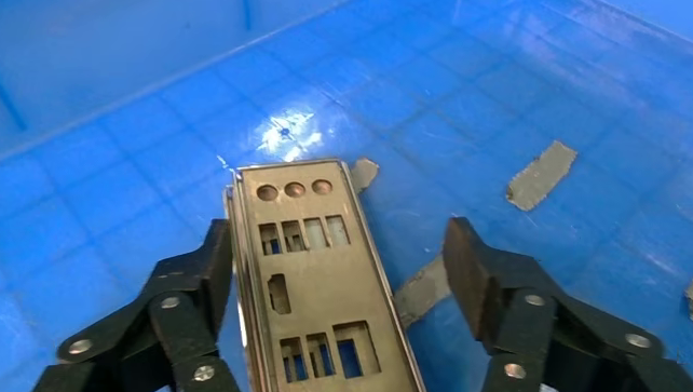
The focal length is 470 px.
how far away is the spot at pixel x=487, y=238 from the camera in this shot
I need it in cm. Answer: 19.0
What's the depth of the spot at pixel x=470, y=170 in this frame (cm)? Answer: 21.2
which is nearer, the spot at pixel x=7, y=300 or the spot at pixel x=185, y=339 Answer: spot at pixel x=185, y=339
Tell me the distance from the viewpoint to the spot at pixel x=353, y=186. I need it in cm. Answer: 20.3
